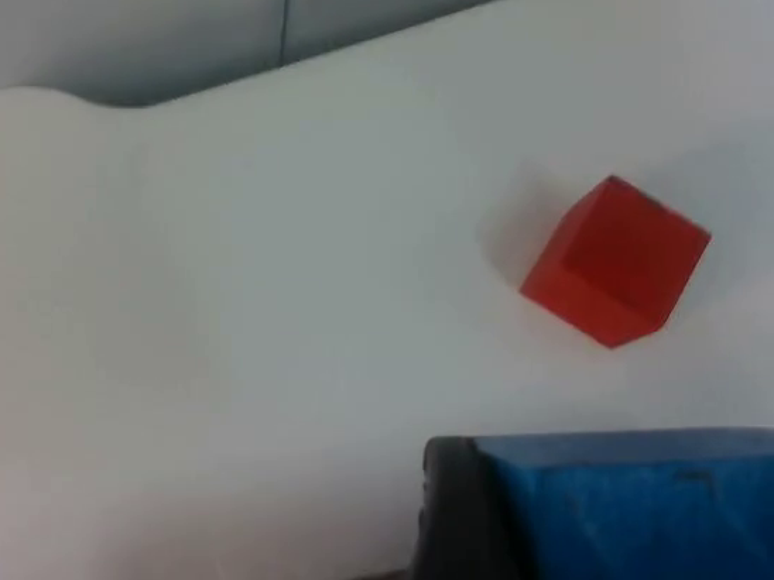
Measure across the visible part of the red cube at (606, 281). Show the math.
Real span ~ 6.3 cm
Opposite edges: (578, 328), (656, 201)
Span in the image = sqrt((656 - 578)**2 + (328 - 201)**2) = 149 px
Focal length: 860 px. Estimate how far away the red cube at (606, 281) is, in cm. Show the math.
Depth = focal length * real span / span in the image = 860 * 6.3 / 149 = 36.4 cm
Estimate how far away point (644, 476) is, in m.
0.091
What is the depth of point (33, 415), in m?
0.353
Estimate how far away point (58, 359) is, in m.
0.361
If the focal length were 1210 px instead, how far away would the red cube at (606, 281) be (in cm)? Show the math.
Depth = focal length * real span / span in the image = 1210 * 6.3 / 149 = 51.2 cm
